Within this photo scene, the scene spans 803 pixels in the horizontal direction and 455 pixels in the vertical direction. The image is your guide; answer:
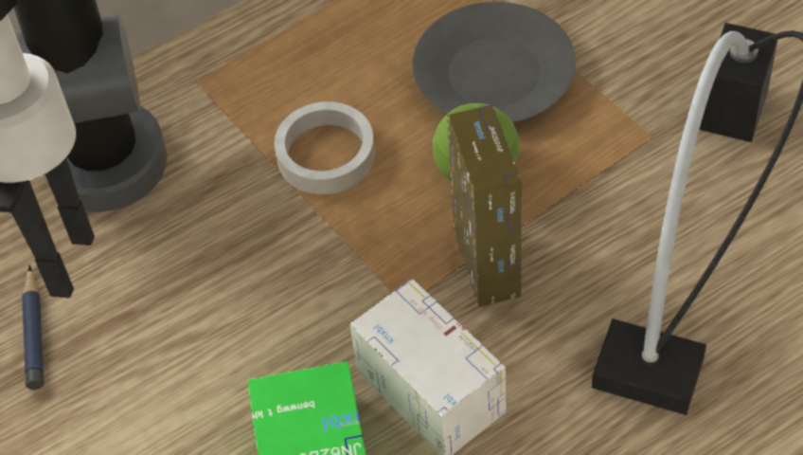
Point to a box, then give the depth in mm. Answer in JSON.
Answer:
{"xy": [429, 368], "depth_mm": 1312}

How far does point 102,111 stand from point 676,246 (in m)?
0.538

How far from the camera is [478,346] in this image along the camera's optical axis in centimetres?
132.2

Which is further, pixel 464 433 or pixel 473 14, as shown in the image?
pixel 473 14

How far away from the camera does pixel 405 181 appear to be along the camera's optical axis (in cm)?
152.3

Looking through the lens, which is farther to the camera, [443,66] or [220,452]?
[443,66]

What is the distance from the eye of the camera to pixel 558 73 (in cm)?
157.4

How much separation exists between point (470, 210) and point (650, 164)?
10.05 inches

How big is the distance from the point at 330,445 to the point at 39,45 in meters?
0.434

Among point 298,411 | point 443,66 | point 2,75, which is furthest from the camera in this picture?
point 443,66

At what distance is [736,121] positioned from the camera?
1.509 metres

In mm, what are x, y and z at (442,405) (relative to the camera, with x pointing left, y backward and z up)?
(-34, -1291, -144)

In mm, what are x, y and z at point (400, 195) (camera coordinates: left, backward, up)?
(1, -1514, 30)

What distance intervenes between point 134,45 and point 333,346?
2.409ft

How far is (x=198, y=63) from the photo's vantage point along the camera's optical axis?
163.0 centimetres

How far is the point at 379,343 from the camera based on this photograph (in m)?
1.329

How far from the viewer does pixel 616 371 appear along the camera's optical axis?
1358 millimetres

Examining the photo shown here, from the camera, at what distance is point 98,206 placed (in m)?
1.514
